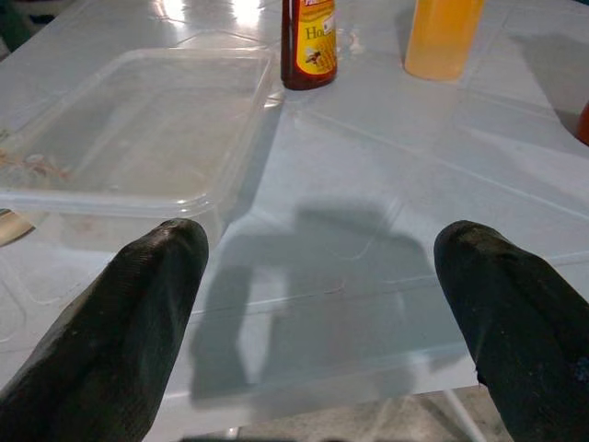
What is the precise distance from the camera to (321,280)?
18.0 centimetres

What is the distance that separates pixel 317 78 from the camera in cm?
33.0

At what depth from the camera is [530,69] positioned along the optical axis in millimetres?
363

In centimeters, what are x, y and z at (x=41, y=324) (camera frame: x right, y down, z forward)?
(-11.6, 4.6, 16.7)

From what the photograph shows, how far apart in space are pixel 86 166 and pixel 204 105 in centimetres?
10.7

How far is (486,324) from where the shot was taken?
7.9cm

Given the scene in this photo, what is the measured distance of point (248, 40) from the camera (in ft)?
1.498

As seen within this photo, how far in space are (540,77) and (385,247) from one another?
10.93 inches

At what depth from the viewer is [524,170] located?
0.240 metres

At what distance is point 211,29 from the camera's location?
49.1 centimetres

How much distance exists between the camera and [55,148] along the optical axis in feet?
0.713

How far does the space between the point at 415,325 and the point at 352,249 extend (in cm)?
5.0

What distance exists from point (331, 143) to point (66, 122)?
0.171 metres

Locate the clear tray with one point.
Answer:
(138,128)

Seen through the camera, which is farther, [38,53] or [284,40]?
[38,53]

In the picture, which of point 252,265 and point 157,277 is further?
point 252,265

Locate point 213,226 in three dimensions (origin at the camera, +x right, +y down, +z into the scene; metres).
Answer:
(-0.043, 0.003, 0.188)

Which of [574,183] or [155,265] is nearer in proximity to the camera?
[155,265]
